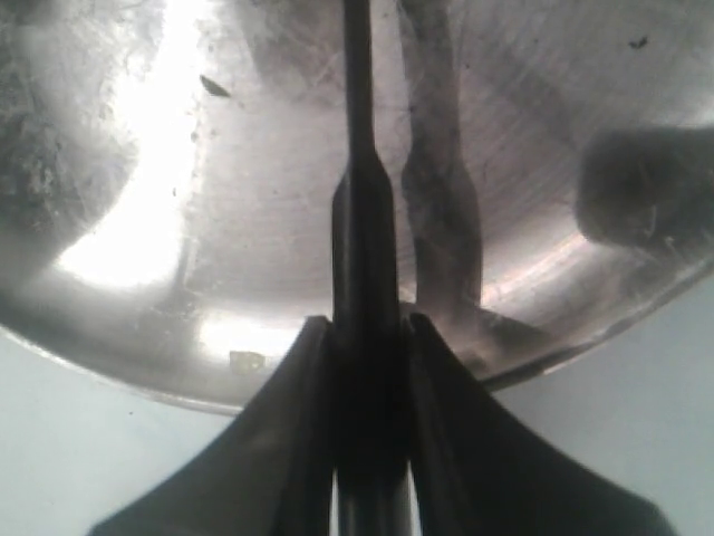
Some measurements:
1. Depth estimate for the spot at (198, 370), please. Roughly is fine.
15 centimeters
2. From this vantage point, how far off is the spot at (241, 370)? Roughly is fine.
15 centimeters
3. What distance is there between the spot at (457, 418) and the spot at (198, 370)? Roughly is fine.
10 centimeters
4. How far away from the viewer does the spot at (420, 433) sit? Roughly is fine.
8 centimeters
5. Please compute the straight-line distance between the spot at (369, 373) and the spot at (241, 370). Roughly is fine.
6 centimeters
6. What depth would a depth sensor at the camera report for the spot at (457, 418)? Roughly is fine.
7 centimeters
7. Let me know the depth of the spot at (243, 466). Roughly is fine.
7 centimeters
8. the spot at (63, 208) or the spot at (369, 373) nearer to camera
the spot at (369, 373)
